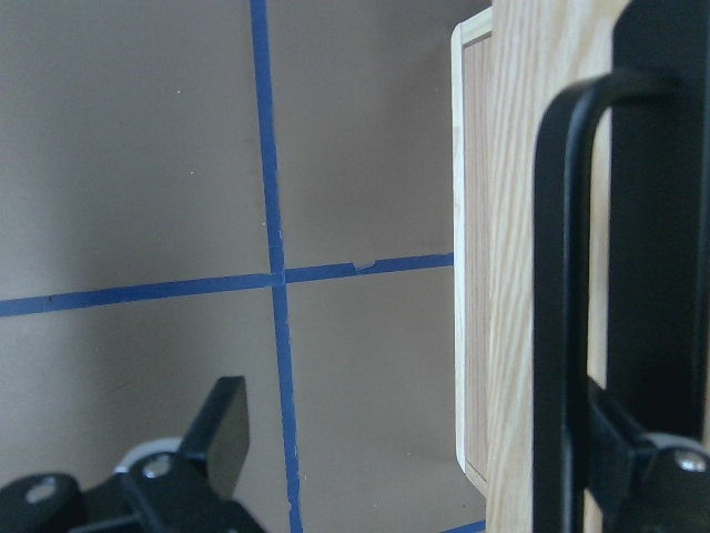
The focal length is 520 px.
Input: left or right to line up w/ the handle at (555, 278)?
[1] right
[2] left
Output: 1
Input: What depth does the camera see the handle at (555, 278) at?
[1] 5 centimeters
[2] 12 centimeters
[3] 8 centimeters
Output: 2
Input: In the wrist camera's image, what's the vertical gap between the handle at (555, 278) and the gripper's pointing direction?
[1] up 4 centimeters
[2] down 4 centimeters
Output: 1
